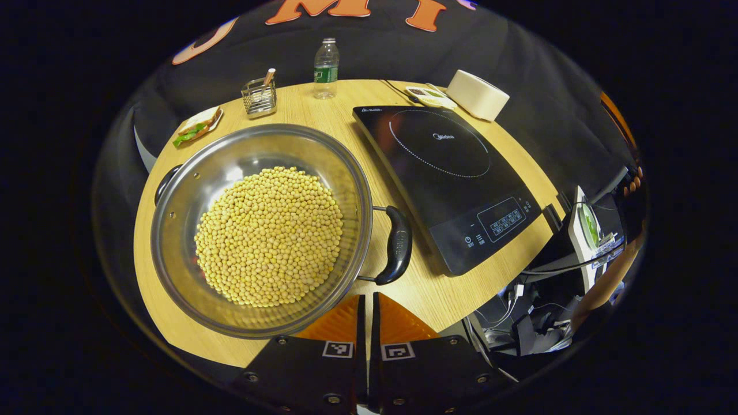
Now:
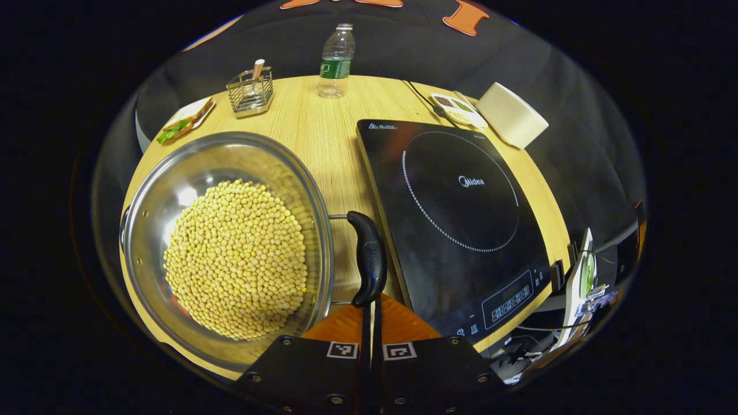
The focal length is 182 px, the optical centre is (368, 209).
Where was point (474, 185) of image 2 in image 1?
[445, 138]
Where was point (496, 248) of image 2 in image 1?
[474, 176]
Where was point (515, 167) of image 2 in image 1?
[488, 136]
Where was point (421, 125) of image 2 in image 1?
[399, 107]
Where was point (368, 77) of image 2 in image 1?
[351, 80]
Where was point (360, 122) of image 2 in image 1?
[354, 109]
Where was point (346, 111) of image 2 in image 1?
[340, 107]
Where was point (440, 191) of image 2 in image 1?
[421, 143]
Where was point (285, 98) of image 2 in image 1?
[287, 101]
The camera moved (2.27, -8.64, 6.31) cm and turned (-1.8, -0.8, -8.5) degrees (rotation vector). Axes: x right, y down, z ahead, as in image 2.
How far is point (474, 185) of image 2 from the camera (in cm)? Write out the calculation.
In image 1: (445, 138)
Lens distortion: too large to triangulate
Depth by eye ≈ 19.7 cm
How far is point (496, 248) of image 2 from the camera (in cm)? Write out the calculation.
In image 1: (474, 176)
Lens distortion: too large to triangulate
Depth by eye ≈ 16.3 cm
